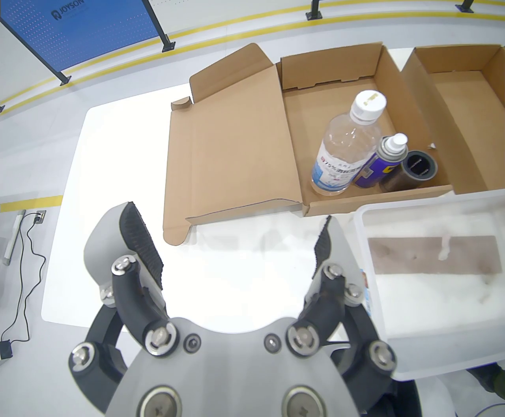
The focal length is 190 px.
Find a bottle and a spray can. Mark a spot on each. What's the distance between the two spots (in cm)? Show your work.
Bottle: at (353, 135), depth: about 21.2 cm
Spray can: at (391, 151), depth: about 24.4 cm
Offset in the image plane: about 7.5 cm
Depth offset = 24.4 - 21.2 = 3.2 cm
Distance = sqrt(offset in the image plane^2 + depth offset^2) = sqrt(7.5^2 + 3.2^2) = 8.2 cm
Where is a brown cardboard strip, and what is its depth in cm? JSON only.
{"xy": [391, 261], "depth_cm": 29.6}
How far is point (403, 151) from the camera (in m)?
0.245
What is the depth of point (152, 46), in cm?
194.7
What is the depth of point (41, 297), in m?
1.216
